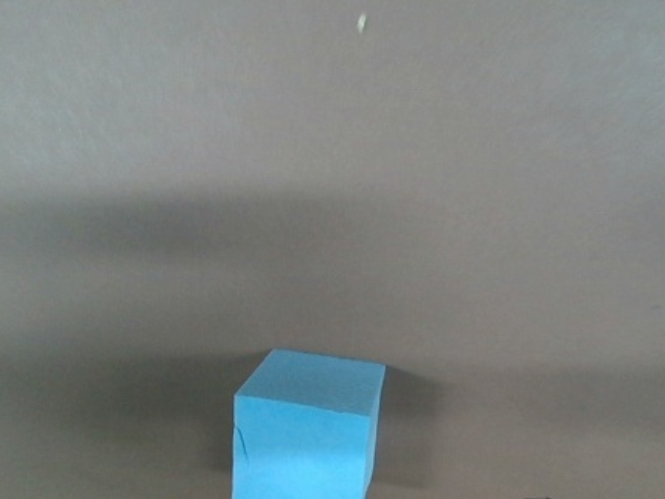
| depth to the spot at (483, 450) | 11.7in |
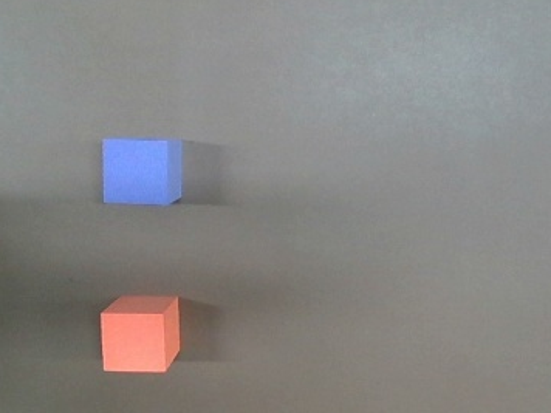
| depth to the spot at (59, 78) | 24.5in |
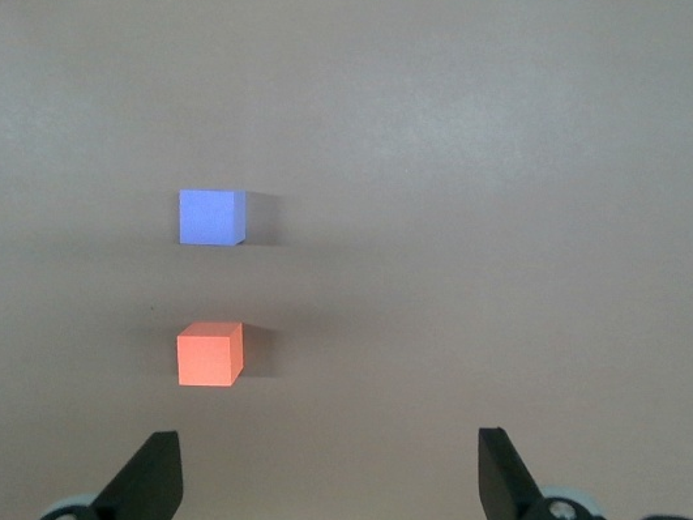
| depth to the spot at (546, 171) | 23.4in |
